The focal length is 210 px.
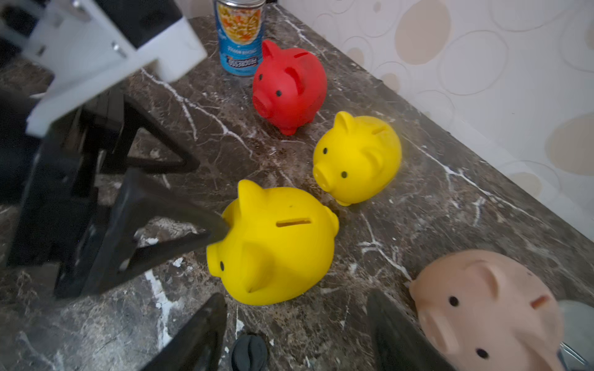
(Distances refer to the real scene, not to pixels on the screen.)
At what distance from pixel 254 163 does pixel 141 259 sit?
0.672 feet

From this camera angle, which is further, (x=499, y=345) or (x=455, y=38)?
(x=455, y=38)

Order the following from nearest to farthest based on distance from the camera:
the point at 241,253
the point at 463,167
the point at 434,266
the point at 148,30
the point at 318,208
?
the point at 148,30, the point at 241,253, the point at 318,208, the point at 434,266, the point at 463,167

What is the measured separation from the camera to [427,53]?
0.435 m

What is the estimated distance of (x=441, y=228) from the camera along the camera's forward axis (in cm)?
31.6

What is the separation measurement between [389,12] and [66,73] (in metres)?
0.558

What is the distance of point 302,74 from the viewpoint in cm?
26.4

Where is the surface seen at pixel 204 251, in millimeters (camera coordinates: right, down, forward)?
(-106, 72, 241)

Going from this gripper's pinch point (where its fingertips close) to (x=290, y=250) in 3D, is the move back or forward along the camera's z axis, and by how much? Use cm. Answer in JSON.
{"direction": "forward", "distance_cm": 7.0}

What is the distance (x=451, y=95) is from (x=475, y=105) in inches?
1.87

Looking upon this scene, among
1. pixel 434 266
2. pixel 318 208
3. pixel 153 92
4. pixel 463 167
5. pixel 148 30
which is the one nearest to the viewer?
pixel 148 30

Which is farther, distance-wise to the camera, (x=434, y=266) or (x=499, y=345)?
(x=434, y=266)

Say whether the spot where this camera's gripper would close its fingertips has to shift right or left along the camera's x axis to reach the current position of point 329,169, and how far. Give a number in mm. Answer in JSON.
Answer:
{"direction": "right", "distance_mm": 39}

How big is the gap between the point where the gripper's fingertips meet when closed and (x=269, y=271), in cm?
6.9

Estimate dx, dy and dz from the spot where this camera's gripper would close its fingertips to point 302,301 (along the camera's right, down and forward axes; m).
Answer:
(0.007, 0.073, 0.139)

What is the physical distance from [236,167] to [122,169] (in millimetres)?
138

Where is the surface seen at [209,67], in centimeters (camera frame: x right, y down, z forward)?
(-16.7, -21.2, 40.4)

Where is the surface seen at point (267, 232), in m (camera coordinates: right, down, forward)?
(-0.022, 0.035, 0.162)

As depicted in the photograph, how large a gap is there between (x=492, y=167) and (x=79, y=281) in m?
0.585

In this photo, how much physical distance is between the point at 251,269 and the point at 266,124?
0.846 ft

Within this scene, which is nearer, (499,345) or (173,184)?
(499,345)

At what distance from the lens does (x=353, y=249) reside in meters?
0.275

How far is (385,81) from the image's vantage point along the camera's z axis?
0.518m

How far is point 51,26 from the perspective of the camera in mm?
88

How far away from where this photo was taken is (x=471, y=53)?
0.388 meters

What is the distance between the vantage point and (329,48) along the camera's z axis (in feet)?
1.703

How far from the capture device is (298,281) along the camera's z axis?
0.567 ft
